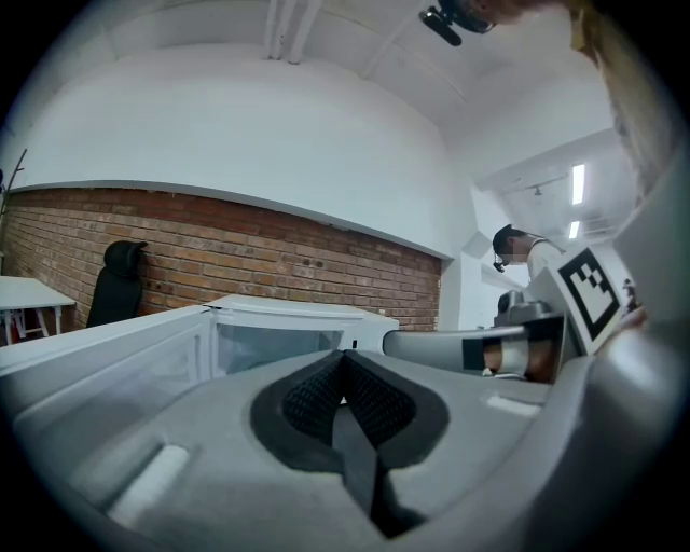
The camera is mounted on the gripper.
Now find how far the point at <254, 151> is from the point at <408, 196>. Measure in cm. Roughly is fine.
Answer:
approximately 96cm
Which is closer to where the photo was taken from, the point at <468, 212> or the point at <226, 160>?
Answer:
the point at <226, 160>
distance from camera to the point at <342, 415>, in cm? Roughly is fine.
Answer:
approximately 33cm
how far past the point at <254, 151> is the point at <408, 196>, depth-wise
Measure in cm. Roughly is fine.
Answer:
approximately 40cm
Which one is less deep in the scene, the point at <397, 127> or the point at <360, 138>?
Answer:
the point at <360, 138>
